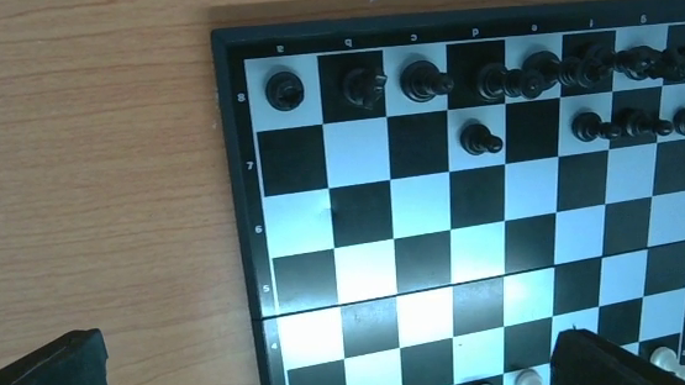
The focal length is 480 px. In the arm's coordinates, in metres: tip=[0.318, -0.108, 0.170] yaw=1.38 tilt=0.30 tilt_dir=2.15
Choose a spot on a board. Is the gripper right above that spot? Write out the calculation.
Board: at (417, 267)
Where the gripper would land: (264, 193)
Error right in the picture: about 0.080 m
Error up in the picture: about -0.045 m
Picture right, in the arm's axes = (cos(yaw), sin(yaw)) = (cos(1.38), sin(1.38)) = (0.190, 0.982)
Picture up, in the arm's axes = (-sin(yaw), cos(yaw)) = (-0.982, 0.190)
Move = error right * picture right + error up * picture up = 0.080 * (0.190, 0.982) + (-0.045) * (-0.982, 0.190) = (0.059, 0.070) m
Goal = tip + move = (0.318, -0.108) + (0.059, 0.070) = (0.377, -0.038) m
Distance to move = sqrt(0.059^2 + 0.070^2) = 0.092 m
Lined up (within 0.02 m)? 0.092 >= 0.02, so no
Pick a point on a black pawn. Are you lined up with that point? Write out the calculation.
Black pawn: at (477, 140)
Where the gripper would land: (264, 193)
Error right in the picture: about 0.103 m
Error up in the picture: about 0.024 m
Picture right, in the arm's axes = (cos(yaw), sin(yaw)) = (cos(1.38), sin(1.38)) = (0.190, 0.982)
Picture up, in the arm's axes = (-sin(yaw), cos(yaw)) = (-0.982, 0.190)
Move = error right * picture right + error up * picture up = 0.103 * (0.190, 0.982) + 0.024 * (-0.982, 0.190) = (-0.004, 0.106) m
Goal = tip + move = (0.318, -0.108) + (-0.004, 0.106) = (0.314, -0.002) m
Distance to move = sqrt((-0.004)^2 + 0.106^2) = 0.106 m
Lined up (within 0.02 m)? 0.106 >= 0.02, so no
